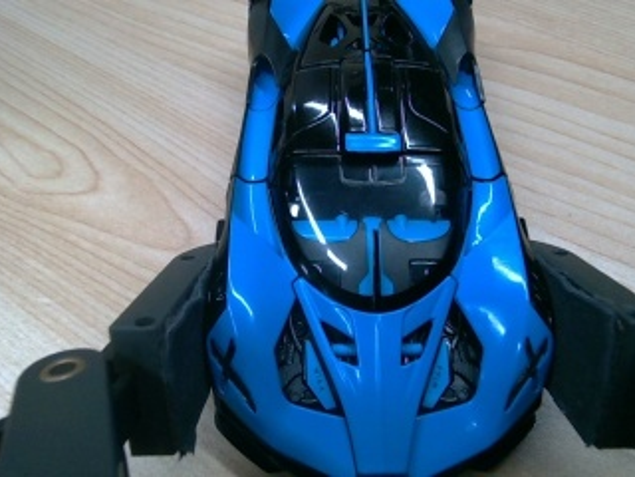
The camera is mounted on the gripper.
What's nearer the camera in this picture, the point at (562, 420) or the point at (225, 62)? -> the point at (562, 420)
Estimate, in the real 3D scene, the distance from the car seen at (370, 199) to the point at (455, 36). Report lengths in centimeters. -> 4.7 cm
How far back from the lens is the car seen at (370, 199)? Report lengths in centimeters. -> 7.6 cm
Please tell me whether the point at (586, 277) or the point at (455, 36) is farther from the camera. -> the point at (455, 36)
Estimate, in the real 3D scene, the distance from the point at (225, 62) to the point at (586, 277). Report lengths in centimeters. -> 13.7 cm
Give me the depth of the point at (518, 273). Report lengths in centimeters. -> 7.2 cm
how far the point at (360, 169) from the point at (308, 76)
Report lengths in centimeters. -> 2.4 cm
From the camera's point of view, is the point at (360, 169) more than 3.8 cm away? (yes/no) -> yes
